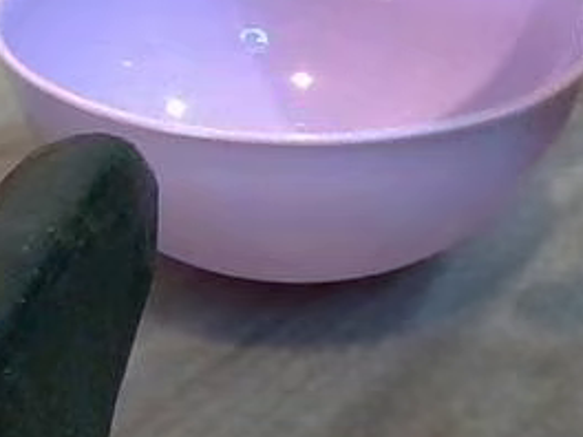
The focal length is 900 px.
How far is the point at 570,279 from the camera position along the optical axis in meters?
0.22

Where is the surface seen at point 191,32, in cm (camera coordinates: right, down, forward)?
(-2.9, -5.5, 26.3)

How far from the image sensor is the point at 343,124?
0.853ft

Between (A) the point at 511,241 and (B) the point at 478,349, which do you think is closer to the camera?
(B) the point at 478,349

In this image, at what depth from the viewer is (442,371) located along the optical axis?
0.20m

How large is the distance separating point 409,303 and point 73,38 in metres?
0.11

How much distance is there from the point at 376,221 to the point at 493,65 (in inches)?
3.43

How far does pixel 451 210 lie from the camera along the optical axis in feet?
0.59

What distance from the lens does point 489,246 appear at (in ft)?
0.77

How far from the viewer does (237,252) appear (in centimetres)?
18.2

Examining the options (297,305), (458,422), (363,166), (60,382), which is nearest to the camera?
(60,382)

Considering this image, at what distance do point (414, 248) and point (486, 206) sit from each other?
0.02 metres

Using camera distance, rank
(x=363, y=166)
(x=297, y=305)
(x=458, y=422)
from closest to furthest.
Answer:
1. (x=363, y=166)
2. (x=458, y=422)
3. (x=297, y=305)

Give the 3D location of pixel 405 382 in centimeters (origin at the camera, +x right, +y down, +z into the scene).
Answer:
(2.5, 3.5, 19.5)

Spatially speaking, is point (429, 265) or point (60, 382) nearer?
point (60, 382)

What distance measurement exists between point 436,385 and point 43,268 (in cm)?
13.5

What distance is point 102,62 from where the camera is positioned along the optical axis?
9.51 inches

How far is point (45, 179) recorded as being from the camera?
8.6cm

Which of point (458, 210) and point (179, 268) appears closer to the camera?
point (458, 210)

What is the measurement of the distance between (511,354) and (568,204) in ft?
0.22

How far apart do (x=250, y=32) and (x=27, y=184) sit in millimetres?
191

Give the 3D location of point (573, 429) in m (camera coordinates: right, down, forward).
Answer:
(0.059, 0.044, 0.184)

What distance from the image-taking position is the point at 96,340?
0.09 m
